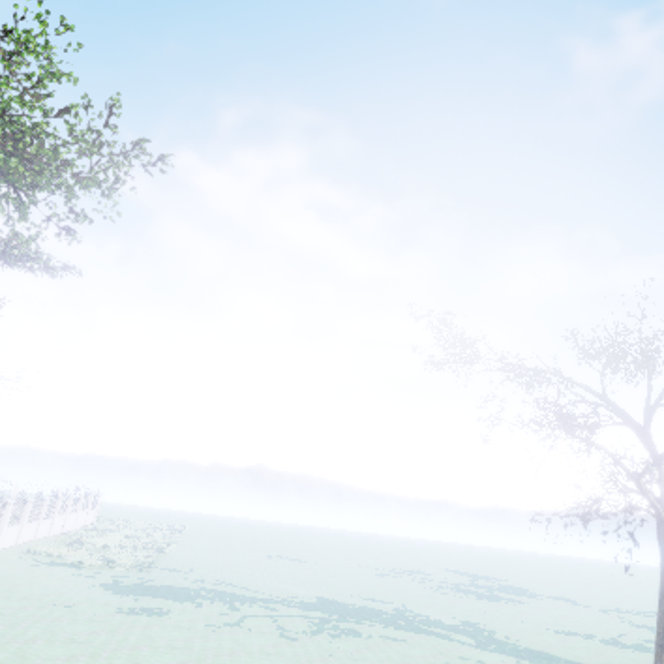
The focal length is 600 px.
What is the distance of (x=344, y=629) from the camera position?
21.9 meters

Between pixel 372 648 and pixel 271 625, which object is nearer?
pixel 372 648

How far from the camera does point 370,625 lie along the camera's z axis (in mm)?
23107

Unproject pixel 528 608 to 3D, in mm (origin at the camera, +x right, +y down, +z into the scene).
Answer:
(11470, 15860, 33214)

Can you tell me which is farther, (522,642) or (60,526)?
(60,526)

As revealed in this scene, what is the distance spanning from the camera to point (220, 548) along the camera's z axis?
46165mm

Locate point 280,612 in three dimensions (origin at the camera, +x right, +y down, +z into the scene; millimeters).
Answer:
(-1687, 10791, 23812)

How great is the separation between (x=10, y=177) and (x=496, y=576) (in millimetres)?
44277

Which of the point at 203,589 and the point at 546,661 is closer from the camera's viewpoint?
the point at 546,661

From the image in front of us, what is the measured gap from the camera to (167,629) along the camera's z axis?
19.6 meters

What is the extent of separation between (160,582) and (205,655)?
1186 cm

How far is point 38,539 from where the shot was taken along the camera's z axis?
38401 mm

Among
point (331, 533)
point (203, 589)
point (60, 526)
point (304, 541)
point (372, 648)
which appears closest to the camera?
point (372, 648)

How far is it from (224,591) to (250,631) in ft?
23.4

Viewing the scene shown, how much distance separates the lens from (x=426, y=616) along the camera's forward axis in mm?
26899

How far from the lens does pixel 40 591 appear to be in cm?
2341

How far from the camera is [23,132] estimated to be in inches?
1385

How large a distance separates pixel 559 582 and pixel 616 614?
16297 mm

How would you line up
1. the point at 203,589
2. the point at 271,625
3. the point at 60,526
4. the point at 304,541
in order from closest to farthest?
1. the point at 271,625
2. the point at 203,589
3. the point at 60,526
4. the point at 304,541

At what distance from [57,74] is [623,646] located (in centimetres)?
3692

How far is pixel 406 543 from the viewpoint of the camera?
77888 millimetres

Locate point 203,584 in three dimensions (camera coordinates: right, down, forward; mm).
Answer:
(-5435, 11449, 28609)

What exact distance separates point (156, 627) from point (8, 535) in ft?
56.7
